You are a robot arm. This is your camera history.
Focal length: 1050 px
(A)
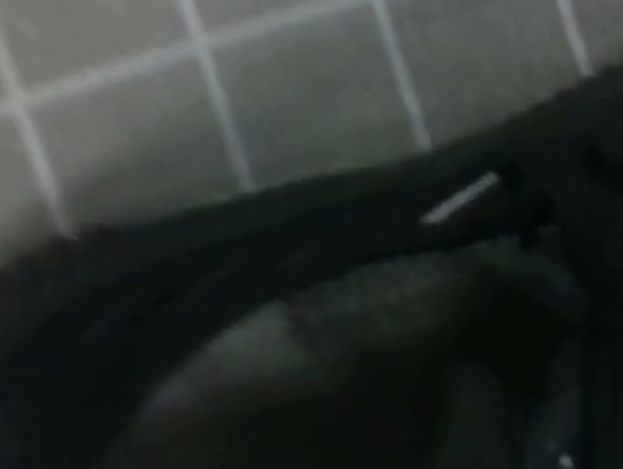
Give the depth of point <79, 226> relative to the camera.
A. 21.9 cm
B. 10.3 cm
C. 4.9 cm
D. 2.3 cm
A.
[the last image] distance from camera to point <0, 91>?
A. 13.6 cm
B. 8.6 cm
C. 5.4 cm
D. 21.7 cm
D.
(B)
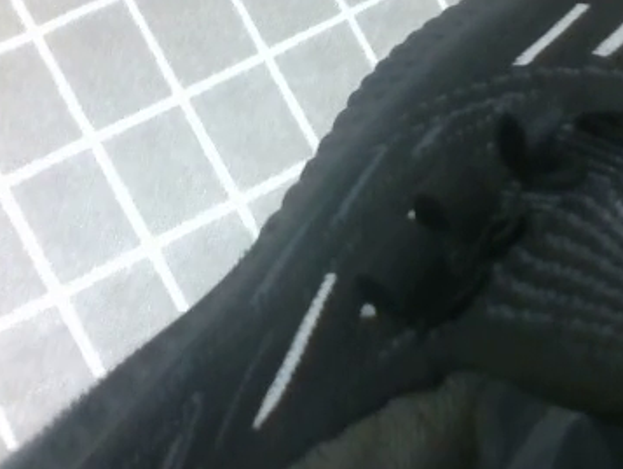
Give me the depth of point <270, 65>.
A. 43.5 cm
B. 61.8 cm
A.
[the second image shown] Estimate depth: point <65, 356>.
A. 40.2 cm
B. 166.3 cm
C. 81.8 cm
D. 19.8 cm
A.
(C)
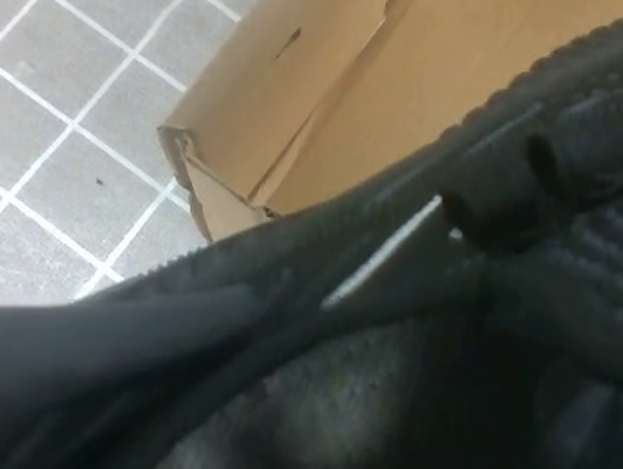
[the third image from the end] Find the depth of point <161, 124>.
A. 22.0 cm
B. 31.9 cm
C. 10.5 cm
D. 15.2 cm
A.
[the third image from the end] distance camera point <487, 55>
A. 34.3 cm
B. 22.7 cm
B.
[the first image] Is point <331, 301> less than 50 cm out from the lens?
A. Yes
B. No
A.
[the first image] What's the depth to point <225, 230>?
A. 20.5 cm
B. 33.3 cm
A.
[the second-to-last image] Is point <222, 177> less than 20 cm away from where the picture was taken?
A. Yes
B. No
B.
